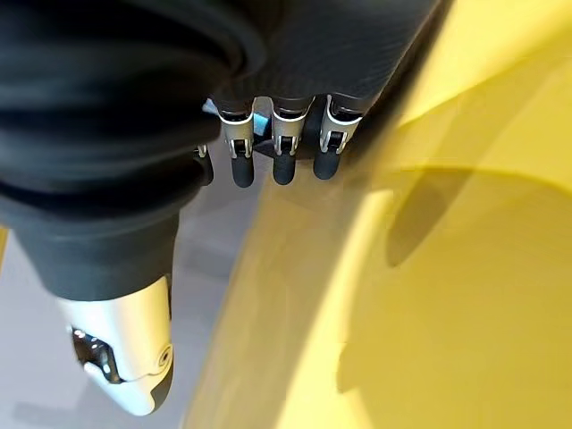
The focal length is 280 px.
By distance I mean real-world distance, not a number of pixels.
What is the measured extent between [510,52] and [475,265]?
0.239 feet

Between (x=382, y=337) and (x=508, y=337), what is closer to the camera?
(x=508, y=337)

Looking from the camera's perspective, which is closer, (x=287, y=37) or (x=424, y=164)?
(x=287, y=37)

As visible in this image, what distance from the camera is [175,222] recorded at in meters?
0.070

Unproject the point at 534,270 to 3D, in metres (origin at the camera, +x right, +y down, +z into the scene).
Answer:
(0.071, 0.011, 0.076)

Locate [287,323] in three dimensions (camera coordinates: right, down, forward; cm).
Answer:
(1.0, 6.5, 19.2)

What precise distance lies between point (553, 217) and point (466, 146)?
0.128 ft

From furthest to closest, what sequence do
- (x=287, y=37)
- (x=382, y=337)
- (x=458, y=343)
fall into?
1. (x=382, y=337)
2. (x=458, y=343)
3. (x=287, y=37)

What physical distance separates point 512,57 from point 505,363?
97 millimetres

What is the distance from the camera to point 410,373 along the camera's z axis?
0.102 meters

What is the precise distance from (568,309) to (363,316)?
0.073m

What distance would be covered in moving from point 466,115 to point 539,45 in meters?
0.027

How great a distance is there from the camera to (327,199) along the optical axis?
18.6 cm

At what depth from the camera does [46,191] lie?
0.162 feet

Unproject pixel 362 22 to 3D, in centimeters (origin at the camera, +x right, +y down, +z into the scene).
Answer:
(1.9, -4.4, 6.0)

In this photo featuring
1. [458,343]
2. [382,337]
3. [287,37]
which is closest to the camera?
[287,37]

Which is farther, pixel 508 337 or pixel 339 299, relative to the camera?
pixel 339 299

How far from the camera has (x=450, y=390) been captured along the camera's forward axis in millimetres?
89

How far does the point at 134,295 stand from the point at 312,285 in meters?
0.120

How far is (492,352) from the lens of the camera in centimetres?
8.1

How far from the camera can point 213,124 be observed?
6.1cm

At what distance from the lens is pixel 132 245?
6.2 cm

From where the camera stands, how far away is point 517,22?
9.2 cm
